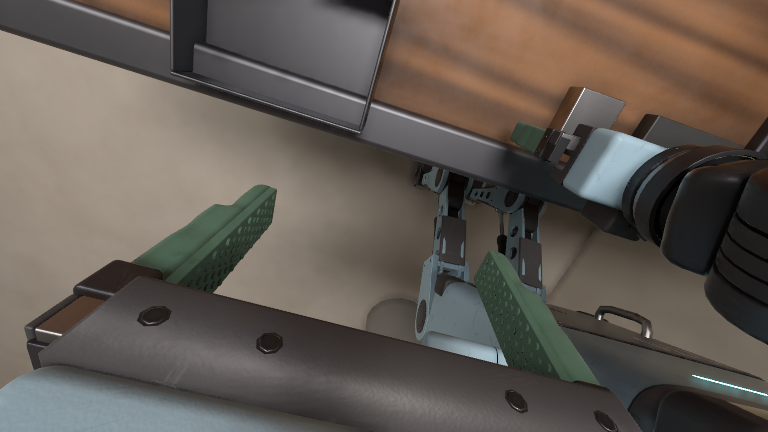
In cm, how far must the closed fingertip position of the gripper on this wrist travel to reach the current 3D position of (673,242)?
17.3

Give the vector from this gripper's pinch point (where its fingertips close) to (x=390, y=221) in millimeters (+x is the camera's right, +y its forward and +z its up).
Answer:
(32, 1252, -16)

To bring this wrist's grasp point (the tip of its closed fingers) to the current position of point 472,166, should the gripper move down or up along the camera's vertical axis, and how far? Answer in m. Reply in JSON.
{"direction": "up", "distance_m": 0.067}

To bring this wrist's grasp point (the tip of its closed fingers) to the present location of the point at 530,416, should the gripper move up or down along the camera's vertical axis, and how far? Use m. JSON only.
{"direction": "down", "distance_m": 0.029}

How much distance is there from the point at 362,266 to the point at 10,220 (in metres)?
1.77

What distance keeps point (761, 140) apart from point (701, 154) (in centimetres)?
3.3

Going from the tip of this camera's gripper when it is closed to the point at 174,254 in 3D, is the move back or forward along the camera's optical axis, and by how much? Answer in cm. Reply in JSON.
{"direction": "back", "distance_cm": 6.9}

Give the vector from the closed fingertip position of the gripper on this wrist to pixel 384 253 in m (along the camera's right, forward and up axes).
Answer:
(0.004, 1.329, -0.179)

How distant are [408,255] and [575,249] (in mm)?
818

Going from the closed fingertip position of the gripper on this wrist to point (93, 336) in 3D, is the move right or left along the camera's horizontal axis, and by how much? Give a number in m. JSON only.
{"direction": "left", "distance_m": 0.045}

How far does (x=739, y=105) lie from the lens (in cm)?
32.4

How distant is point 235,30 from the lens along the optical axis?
0.998ft

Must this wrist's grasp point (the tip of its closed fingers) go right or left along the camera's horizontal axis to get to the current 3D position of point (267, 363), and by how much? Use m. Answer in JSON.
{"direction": "left", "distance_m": 0.019}

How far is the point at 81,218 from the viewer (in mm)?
1446

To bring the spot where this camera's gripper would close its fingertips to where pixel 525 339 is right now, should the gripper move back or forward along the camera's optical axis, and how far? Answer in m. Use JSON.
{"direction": "back", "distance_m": 0.046}

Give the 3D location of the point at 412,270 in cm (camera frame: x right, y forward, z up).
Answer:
(14.8, 152.1, -28.2)

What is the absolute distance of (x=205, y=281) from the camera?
0.09 meters

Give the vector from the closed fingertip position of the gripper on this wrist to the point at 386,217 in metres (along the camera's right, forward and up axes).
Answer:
(0.013, 1.244, 0.003)

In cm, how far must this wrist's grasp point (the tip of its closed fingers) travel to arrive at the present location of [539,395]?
10.0

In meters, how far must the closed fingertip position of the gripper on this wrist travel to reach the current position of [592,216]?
0.20
